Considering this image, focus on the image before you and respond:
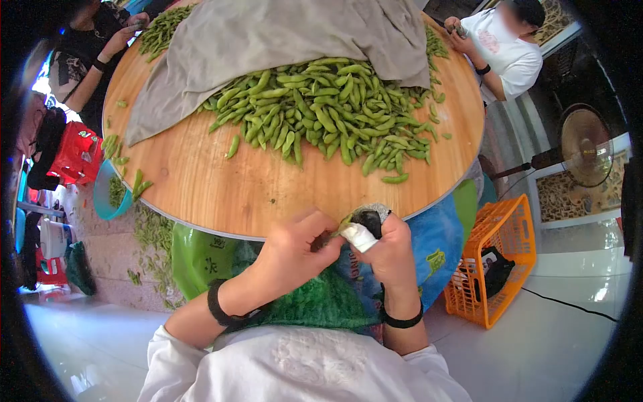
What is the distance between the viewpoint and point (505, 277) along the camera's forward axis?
501 mm

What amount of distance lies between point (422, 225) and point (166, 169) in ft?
1.58

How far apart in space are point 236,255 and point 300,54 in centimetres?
37.2

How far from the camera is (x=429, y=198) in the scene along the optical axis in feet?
1.07

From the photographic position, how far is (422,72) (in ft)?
0.99

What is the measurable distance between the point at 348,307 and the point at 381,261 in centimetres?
12.8

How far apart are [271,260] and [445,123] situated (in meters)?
0.43

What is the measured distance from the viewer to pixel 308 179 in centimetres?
29.5

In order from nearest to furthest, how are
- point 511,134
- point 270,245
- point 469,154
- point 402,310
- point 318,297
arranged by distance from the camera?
point 270,245 → point 402,310 → point 318,297 → point 469,154 → point 511,134

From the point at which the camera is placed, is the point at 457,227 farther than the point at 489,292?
No

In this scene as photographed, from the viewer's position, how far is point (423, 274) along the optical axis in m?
0.38

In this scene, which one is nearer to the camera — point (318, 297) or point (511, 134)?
point (318, 297)

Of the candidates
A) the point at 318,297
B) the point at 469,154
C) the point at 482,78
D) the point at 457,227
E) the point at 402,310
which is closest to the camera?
the point at 402,310

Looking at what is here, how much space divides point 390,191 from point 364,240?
0.434 ft

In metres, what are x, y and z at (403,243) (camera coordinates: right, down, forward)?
(0.092, 0.038, 0.221)

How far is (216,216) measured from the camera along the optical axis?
10.32 inches

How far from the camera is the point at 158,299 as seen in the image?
810mm

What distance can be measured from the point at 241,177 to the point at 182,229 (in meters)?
0.19

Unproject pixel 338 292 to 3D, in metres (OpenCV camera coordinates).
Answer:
(0.025, 0.138, 0.322)

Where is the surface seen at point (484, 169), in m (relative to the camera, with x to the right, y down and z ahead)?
(1.145, -0.288, 1.105)

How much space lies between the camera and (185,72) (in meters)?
0.26

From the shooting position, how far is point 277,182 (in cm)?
28.6

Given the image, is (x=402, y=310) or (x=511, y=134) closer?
(x=402, y=310)
